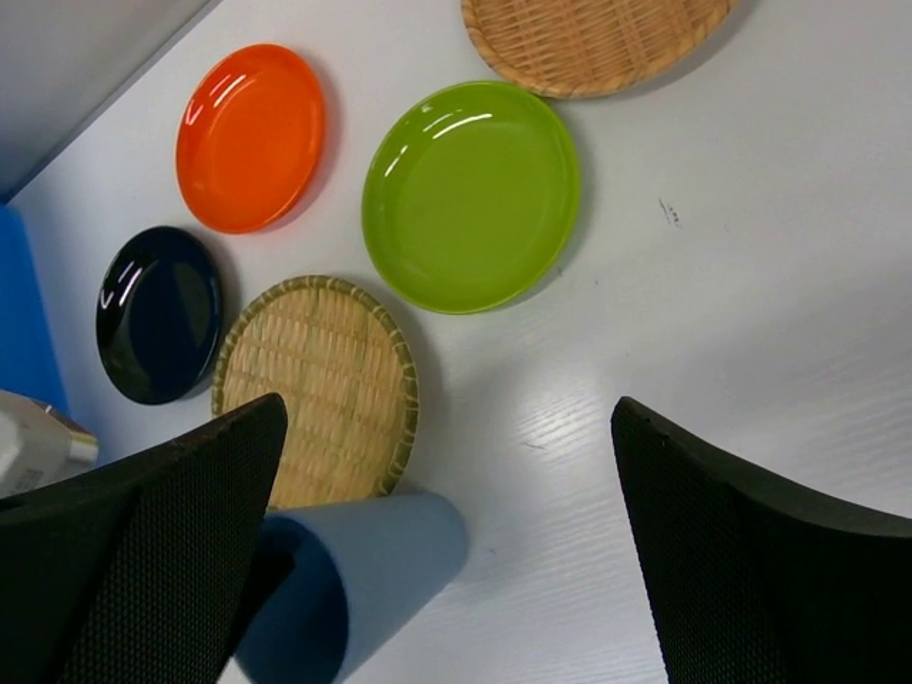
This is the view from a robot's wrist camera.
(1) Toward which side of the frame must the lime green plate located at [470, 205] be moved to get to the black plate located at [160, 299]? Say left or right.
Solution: left
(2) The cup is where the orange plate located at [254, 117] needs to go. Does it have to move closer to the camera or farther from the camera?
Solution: closer
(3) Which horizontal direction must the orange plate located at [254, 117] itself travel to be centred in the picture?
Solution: right
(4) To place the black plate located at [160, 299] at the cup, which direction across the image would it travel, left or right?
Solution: right
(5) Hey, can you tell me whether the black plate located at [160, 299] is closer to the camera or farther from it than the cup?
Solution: farther
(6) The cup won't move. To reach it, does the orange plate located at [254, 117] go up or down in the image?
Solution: down
